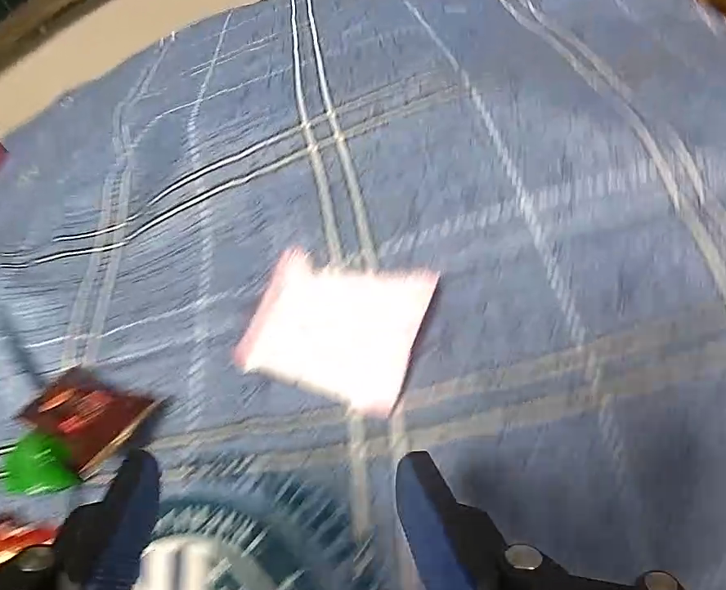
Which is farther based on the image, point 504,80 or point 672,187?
point 504,80

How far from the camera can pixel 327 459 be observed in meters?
0.169

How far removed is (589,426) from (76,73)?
1.499 m

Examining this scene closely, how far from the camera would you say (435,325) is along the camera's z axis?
18.9 cm

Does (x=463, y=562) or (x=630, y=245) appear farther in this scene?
(x=630, y=245)

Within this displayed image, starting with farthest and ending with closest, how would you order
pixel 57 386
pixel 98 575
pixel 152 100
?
pixel 152 100 > pixel 57 386 > pixel 98 575

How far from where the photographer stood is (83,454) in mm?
180

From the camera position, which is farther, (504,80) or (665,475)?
(504,80)

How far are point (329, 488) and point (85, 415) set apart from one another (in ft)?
0.379

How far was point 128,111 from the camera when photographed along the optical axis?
0.364 m

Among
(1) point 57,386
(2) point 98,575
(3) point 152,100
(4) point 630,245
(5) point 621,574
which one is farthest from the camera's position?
(3) point 152,100

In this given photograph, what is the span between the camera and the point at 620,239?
0.185m

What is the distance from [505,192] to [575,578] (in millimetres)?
165

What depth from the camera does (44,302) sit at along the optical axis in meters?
0.261

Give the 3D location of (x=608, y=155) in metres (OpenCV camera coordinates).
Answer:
(0.113, -0.063, 0.202)

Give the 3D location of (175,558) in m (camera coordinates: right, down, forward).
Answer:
(-0.066, 0.097, 0.157)

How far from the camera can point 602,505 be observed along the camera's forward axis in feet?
0.435

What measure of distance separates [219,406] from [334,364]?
0.052 m

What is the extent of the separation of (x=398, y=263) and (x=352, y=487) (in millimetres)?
93

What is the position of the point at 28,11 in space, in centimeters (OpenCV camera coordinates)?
(-95.7, -89.8, 109.6)

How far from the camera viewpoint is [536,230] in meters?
0.197

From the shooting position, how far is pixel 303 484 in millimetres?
166

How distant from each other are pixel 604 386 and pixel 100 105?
481 millimetres
